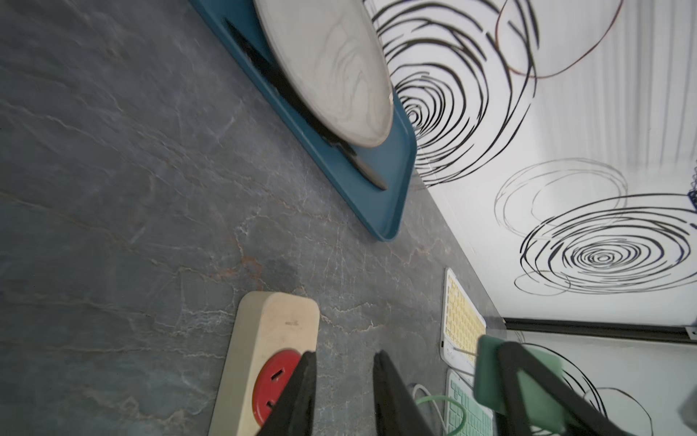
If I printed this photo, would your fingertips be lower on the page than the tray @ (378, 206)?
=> yes
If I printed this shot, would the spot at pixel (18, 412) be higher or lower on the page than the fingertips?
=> lower
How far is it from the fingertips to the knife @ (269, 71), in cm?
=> 20.2
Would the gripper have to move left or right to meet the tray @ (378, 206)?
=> right
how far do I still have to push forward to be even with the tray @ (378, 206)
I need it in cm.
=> 21.3
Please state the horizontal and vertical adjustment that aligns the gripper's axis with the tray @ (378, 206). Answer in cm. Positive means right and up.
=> (4.0, -3.3)
